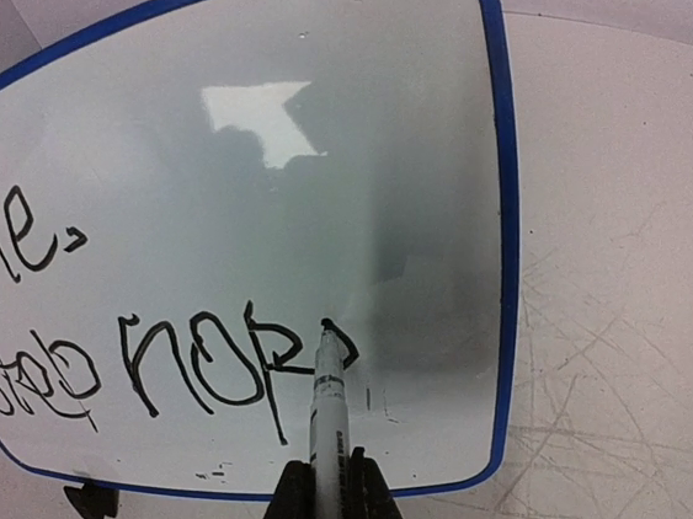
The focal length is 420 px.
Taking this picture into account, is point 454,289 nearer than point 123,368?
Yes

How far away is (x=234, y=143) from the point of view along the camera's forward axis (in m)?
0.113

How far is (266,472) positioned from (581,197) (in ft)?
0.890

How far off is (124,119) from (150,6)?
35mm

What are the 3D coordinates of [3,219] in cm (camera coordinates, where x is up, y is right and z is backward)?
(1.6, -13.3, -12.6)

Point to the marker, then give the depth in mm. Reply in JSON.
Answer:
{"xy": [329, 400], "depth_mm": 105}

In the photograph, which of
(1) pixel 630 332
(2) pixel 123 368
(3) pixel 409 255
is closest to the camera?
(3) pixel 409 255

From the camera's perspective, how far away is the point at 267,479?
176 mm

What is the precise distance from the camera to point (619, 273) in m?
0.241

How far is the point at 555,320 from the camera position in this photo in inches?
9.21

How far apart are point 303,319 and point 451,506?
0.139m

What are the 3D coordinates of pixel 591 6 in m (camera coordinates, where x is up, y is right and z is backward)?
(0.316, 0.310, -0.406)

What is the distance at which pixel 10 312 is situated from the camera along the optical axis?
14.5 cm

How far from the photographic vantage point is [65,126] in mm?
111

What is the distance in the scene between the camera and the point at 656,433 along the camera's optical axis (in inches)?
7.35

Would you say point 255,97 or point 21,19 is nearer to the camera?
point 255,97

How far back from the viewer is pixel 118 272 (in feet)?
0.438

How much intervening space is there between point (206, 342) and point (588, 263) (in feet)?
0.775
